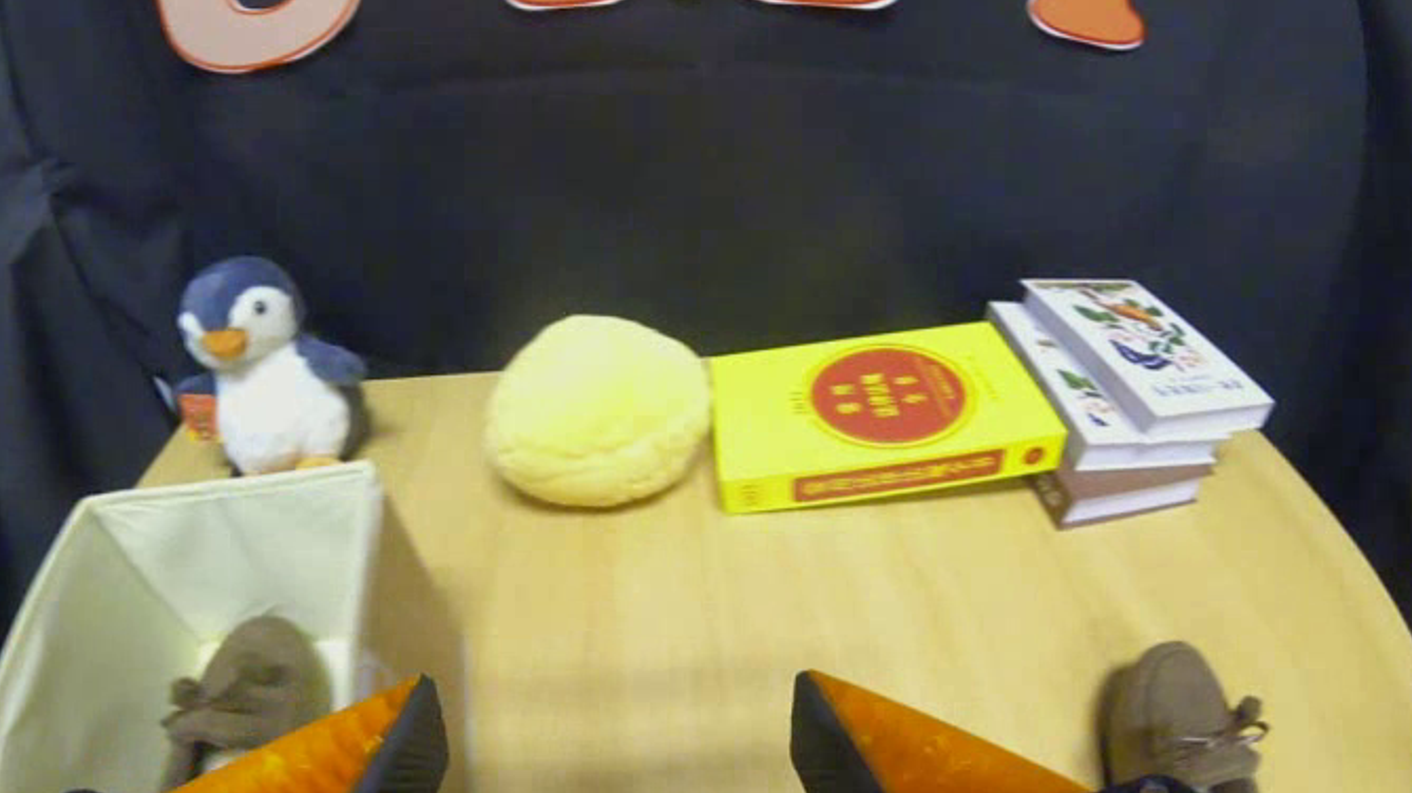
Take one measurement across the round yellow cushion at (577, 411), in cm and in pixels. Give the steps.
True size ≈ 16.1 cm
Endpoints: (487, 402), (711, 425)
Size in pixels = √((711 − 487)² + (425 − 402)²) = 225 px
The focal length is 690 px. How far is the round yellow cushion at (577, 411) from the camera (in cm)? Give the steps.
Distance from the camera = focal length × true size / size in pixels = 690 × 16.1 / 225 = 49.4 cm
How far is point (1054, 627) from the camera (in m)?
0.370
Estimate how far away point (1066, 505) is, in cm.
44.1
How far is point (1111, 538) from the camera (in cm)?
43.2
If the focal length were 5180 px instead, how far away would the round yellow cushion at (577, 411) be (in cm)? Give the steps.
Distance from the camera = focal length × true size / size in pixels = 5180 × 16.1 / 225 = 370.7 cm
